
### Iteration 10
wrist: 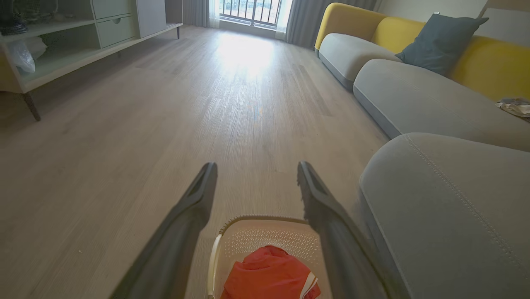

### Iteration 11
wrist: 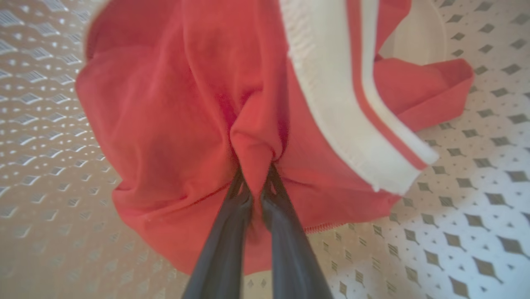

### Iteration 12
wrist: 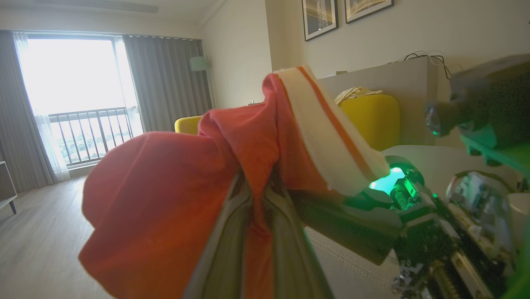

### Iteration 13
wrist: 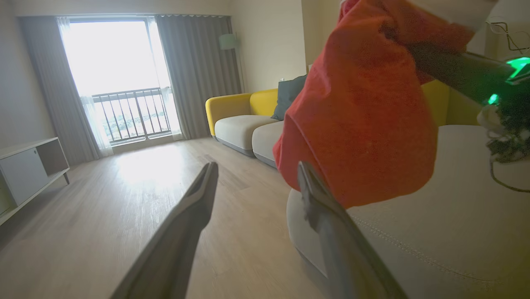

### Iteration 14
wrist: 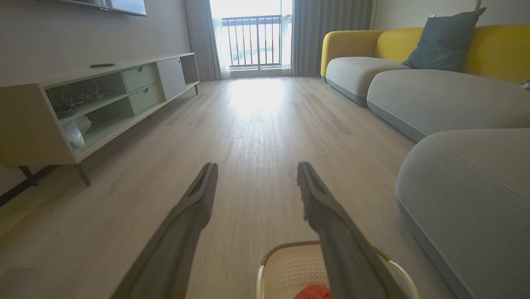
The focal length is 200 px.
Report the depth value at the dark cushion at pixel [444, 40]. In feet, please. 4.4ft.
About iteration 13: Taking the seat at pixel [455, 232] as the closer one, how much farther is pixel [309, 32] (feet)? 6.0ft.
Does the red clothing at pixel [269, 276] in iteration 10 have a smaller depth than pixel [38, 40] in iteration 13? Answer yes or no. Yes.
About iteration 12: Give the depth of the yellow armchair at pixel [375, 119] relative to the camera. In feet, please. 4.1ft.
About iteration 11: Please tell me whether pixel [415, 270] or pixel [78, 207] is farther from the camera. Pixel [78, 207].
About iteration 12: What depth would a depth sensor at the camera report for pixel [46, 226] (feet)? 4.6ft.
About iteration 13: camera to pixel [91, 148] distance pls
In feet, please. 9.0ft.
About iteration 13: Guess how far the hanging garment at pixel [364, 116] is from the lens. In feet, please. 0.5ft.
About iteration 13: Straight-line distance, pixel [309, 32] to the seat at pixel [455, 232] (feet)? 7.5ft.
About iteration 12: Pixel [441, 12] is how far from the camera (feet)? 4.2ft.
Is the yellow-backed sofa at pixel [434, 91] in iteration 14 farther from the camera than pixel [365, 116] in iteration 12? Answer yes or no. No.
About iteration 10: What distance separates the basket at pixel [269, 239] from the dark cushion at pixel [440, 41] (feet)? 5.8ft.
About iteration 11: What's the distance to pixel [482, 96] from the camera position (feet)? 0.3ft.
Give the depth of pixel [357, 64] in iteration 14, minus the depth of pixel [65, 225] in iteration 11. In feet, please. 5.6ft.
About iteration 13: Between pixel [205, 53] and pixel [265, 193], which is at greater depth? Pixel [205, 53].
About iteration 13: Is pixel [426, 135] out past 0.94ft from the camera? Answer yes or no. No.
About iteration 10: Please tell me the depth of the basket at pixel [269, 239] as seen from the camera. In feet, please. 1.7ft.
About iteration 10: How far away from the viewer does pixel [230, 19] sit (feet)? 10.1ft.
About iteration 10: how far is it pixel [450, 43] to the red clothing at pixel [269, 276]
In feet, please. 5.9ft.
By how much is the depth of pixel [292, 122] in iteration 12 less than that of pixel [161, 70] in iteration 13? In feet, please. 10.0ft.
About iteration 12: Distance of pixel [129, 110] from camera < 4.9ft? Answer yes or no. No.
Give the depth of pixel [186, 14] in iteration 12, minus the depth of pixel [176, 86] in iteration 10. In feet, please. 5.8ft.
